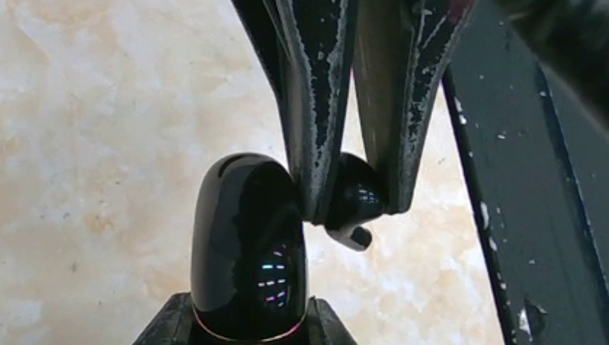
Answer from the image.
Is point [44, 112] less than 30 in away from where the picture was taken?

yes

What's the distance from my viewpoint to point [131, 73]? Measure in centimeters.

Point [131, 73] sits about 34.4 cm away.

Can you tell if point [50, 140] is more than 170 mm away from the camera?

yes

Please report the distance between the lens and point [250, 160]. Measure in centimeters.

The camera is 13.6 cm from point [250, 160].

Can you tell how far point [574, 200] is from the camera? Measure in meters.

Point [574, 200] sits about 0.385 m away.

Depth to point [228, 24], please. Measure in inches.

Estimated at 14.5 in.

